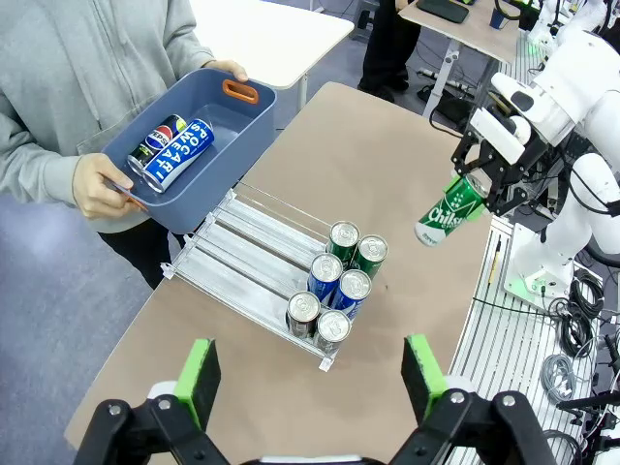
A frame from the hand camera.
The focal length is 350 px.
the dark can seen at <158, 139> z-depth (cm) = 53
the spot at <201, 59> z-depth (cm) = 62
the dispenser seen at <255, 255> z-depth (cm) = 71
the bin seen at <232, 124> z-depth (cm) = 62
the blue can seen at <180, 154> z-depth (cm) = 53
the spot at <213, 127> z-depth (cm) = 62
